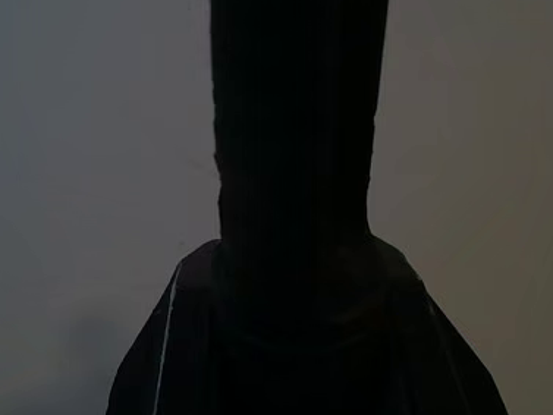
**Tell me the distance from the viewpoint to the surface at <396, 389>. I need it in centimeters.**
7.5 cm.

**The surface at <430, 408> and the surface at <396, 389>: distance in centimeters?**
0.6 cm.

**Camera-to-surface at <229, 332> range in centimeters?**
7.4 cm.

**i need the depth for the surface at <430, 408>
I need it in centimeters.**
6.9 cm.

